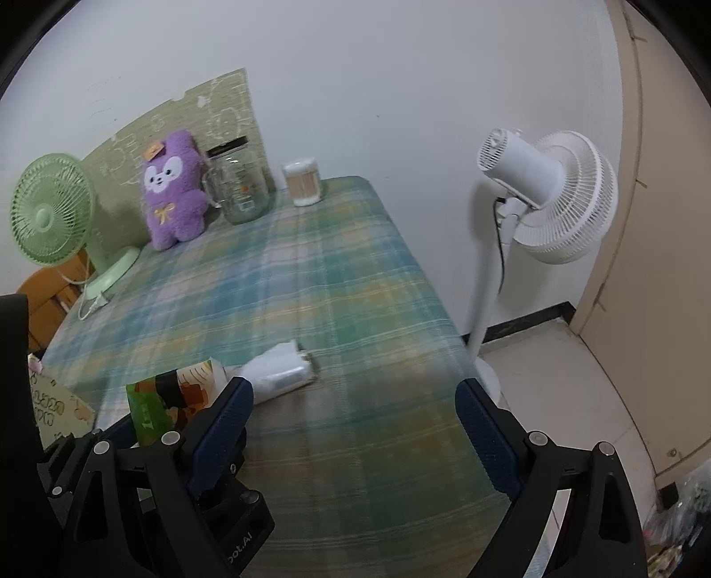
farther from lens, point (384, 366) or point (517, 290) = Point (517, 290).
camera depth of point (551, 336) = 955 millimeters.
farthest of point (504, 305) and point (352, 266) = Point (504, 305).
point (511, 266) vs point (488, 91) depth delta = 362 millimeters.
